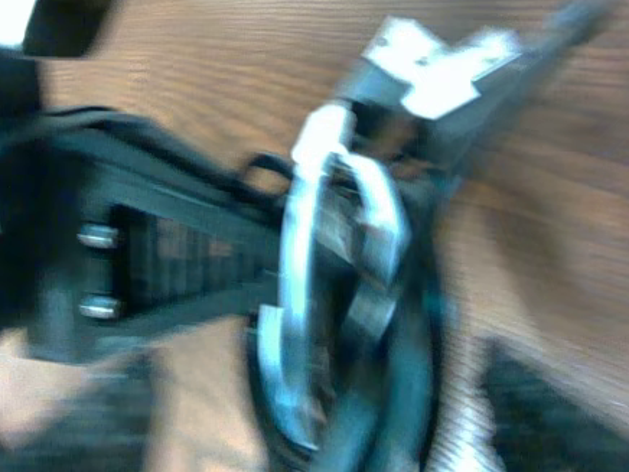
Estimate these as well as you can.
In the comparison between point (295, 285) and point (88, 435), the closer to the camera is point (88, 435).
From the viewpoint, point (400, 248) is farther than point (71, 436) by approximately 0.046 m.
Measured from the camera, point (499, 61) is 0.110 m away.
